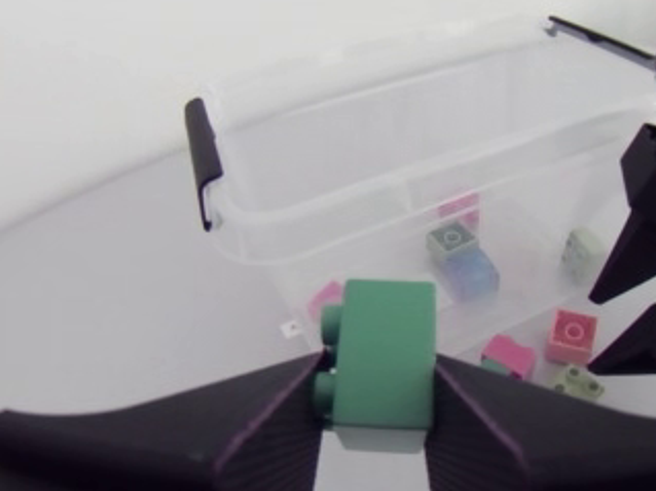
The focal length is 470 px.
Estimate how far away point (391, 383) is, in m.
0.088
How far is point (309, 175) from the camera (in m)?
0.349
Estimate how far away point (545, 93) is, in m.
0.357
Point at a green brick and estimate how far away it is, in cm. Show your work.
Pixel: (387, 335)
Edges: (336, 355), (434, 355)
Apparent size = 434 - 336 = 98 px
True size ≈ 2.0 cm
Distance from the camera = focal length × true size / apparent size = 470 × 2.0 / 98 = 9.6 cm
